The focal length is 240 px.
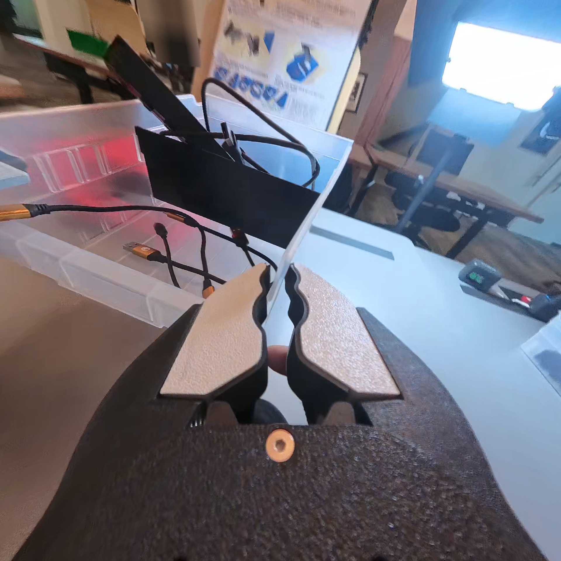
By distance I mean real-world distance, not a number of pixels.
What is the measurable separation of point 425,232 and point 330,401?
3.529 m

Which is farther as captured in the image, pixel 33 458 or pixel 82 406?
pixel 82 406

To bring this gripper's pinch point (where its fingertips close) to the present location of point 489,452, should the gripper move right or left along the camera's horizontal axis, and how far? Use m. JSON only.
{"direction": "right", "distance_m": 0.255}

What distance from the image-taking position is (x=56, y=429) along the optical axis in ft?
0.642

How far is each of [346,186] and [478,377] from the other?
2.051 m

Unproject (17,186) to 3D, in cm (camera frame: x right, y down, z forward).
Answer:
(-19.1, -6.8, 17.1)

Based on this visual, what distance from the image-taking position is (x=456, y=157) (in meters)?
2.124

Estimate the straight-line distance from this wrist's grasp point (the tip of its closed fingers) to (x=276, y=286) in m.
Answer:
0.018

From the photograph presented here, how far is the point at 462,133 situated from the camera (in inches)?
22.37

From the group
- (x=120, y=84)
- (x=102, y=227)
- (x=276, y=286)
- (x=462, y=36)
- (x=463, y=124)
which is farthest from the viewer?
(x=120, y=84)

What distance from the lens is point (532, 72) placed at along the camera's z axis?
0.433 m

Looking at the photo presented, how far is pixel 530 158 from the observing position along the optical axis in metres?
3.769

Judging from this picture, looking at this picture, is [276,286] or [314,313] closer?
[314,313]

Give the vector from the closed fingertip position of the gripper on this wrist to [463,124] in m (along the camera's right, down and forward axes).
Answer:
(0.437, -0.364, 0.418)

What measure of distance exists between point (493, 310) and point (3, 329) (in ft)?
2.884

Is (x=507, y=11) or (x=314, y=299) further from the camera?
(x=507, y=11)

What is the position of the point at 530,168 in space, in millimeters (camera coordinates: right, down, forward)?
(4074, -1824, 3840)

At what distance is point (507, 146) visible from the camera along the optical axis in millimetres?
3726

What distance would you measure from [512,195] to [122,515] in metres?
5.926

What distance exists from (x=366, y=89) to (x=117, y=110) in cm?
310.8

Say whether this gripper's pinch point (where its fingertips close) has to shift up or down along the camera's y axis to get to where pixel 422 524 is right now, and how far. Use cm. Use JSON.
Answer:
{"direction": "down", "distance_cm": 4.9}

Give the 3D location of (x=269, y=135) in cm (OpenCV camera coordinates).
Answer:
(-1.5, -19.4, 31.5)

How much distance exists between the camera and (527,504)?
25.3 cm

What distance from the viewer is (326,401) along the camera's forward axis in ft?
0.225

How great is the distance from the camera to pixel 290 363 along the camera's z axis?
83 millimetres

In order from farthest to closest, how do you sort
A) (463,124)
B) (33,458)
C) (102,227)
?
(463,124) → (102,227) → (33,458)

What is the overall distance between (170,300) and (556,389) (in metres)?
0.661
